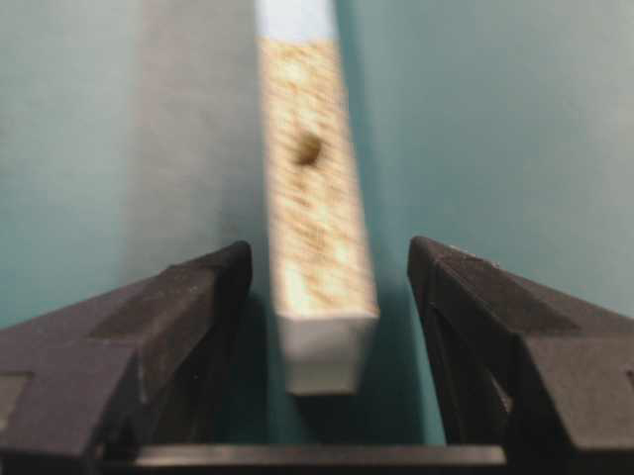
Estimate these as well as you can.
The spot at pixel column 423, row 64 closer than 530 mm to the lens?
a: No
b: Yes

b: Yes

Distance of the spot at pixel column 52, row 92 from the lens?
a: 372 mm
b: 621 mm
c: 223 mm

c: 223 mm

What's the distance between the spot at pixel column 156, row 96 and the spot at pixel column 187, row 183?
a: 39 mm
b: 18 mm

a: 39 mm

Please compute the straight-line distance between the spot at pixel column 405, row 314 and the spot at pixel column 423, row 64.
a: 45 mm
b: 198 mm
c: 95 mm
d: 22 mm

c: 95 mm

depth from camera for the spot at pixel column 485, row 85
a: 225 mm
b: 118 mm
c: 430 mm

a: 225 mm

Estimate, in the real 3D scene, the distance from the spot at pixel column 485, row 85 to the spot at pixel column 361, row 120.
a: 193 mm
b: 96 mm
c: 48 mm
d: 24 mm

c: 48 mm

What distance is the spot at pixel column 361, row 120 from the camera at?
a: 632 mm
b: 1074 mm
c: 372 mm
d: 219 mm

d: 219 mm

